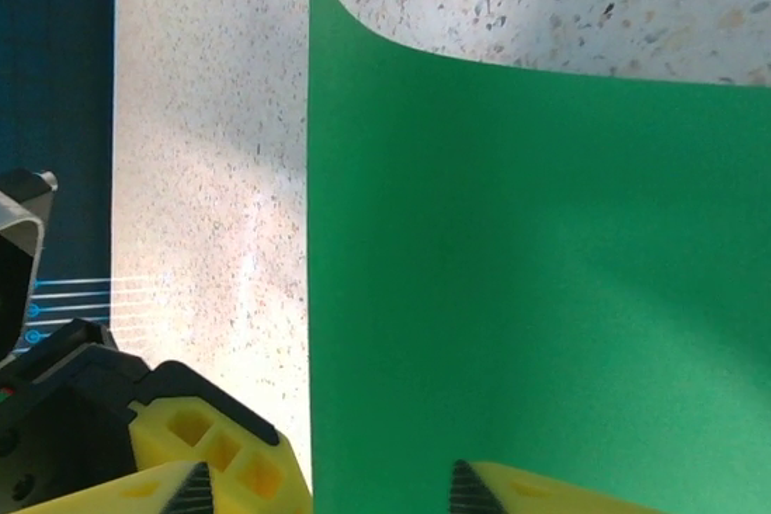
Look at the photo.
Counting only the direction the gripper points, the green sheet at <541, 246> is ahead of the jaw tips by 5.7 centimetres.
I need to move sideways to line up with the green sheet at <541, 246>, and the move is 5.2 centimetres right.
